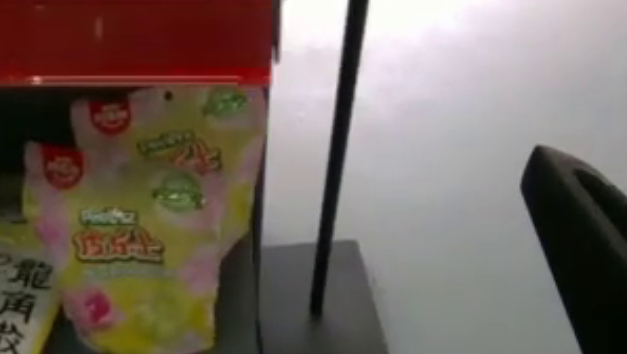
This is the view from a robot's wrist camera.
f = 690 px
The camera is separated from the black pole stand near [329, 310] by 1.3 m.
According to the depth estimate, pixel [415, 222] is 1.5 m from the camera.
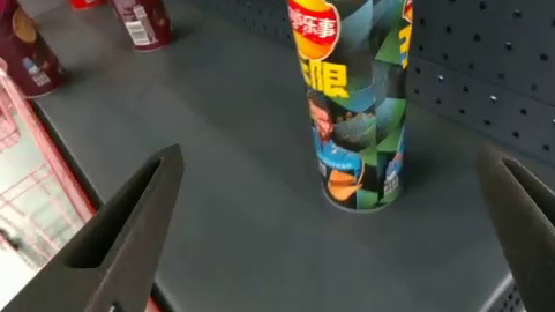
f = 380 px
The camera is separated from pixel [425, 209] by 0.3 m.
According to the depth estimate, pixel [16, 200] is 1.8 m from the camera.
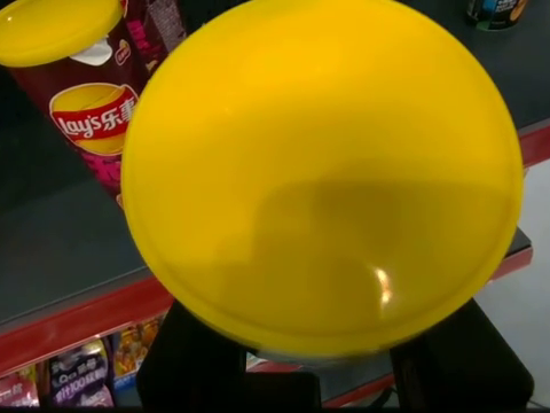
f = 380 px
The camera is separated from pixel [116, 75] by 0.2 m.
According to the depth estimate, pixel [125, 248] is 0.4 m from the camera.
